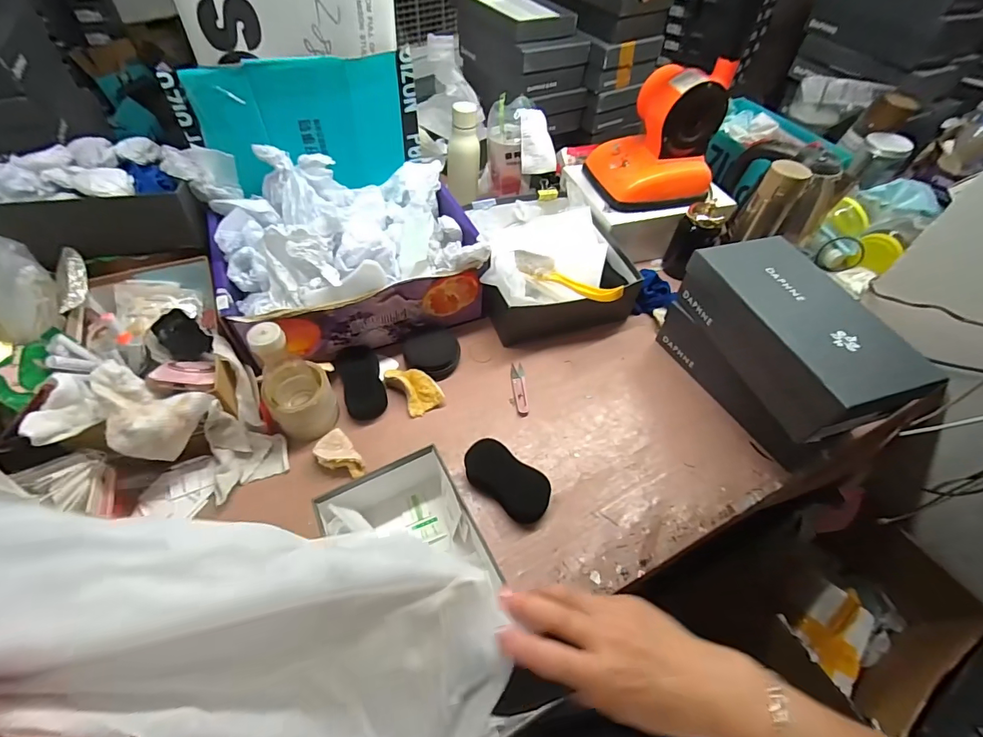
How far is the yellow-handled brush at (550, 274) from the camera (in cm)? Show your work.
Edge pixels: (515, 258), (621, 297)
Actual size across the view ≈ 18.9 cm
Size in pixels = √((621 − 515)² + (297 − 258)²) = 113 px
Focal length ≈ 430 px
Depth = focal length × actual size ÷ size in pixels = 430 × 18.9 ÷ 113 = 71.9 cm
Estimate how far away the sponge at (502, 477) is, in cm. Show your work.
Edge pixels: (468, 448), (546, 511)
Actual size across the view ≈ 13.7 cm
Size in pixels = √((546 − 468)² + (511 − 448)²) = 100 px
Depth = focal length × actual size ÷ size in pixels = 430 × 13.7 ÷ 100 = 58.9 cm
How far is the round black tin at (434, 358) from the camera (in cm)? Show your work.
Edge pixels: (402, 355), (460, 355)
Actual size across the view ≈ 9.6 cm
Size in pixels = 460 − 402 = 58 px
Depth = focal length × actual size ÷ size in pixels = 430 × 9.6 ÷ 58 = 71.2 cm
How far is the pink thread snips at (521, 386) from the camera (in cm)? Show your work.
Edge pixels: (516, 362), (522, 416)
Actual size across the view ≈ 8.9 cm
Size in pixels = √((522 − 516)² + (416 − 362)²) = 54 px
Depth = focal length × actual size ÷ size in pixels = 430 × 8.9 ÷ 54 = 70.9 cm
